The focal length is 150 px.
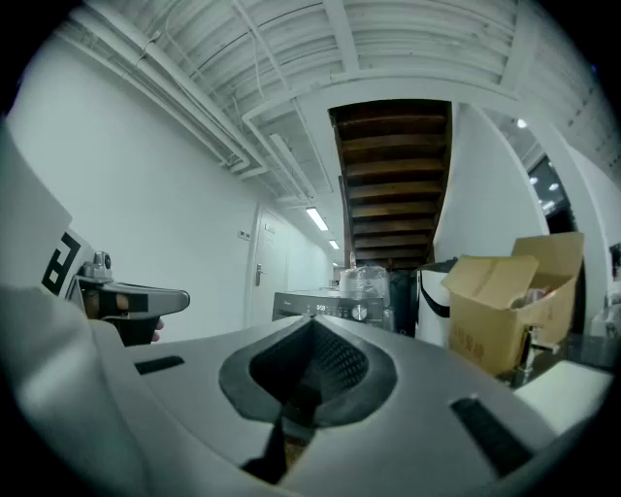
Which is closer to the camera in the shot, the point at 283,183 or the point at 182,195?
the point at 182,195

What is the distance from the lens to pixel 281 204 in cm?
276.3

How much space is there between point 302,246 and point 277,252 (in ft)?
3.649

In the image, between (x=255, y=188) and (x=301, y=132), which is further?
(x=255, y=188)

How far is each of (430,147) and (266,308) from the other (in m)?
2.998

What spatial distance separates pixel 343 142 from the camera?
135.8 cm

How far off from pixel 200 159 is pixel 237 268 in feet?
4.420

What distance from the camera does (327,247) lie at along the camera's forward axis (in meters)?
4.862

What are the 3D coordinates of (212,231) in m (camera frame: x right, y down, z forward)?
(-1.079, -0.151, 1.423)

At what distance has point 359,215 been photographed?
182.7cm

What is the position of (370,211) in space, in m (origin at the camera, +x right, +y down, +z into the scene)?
(0.752, -0.440, 1.786)

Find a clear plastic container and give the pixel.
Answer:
(368,281)

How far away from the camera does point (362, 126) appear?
1.175m

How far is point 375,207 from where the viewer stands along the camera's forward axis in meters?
1.767

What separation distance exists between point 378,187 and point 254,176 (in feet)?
5.941

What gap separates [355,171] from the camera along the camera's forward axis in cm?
149.6

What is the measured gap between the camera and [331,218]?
367.2 cm

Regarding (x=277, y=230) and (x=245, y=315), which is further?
(x=277, y=230)
